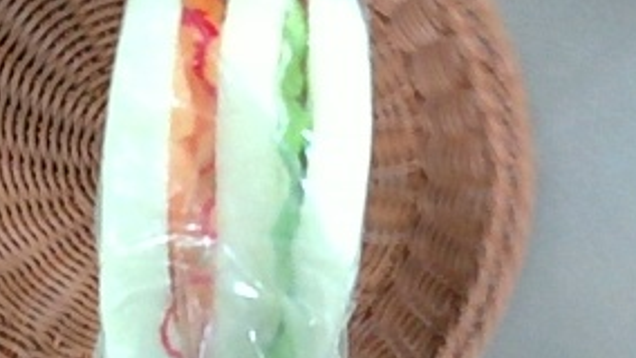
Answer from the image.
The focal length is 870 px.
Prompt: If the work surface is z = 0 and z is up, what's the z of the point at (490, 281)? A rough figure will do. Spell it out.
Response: Fifty-eight millimetres

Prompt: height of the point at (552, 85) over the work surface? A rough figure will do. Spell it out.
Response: Zero millimetres

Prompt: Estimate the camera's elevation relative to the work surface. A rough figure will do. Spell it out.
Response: Three hundred seventy-five millimetres

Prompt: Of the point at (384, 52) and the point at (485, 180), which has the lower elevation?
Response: The point at (384, 52)

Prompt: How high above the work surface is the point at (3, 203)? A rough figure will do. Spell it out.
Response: Fifteen millimetres

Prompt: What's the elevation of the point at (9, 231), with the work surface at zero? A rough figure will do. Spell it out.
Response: Fifteen millimetres

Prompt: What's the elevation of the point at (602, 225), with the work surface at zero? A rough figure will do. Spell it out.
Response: Zero millimetres

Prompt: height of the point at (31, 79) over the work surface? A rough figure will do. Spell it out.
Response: Sixteen millimetres

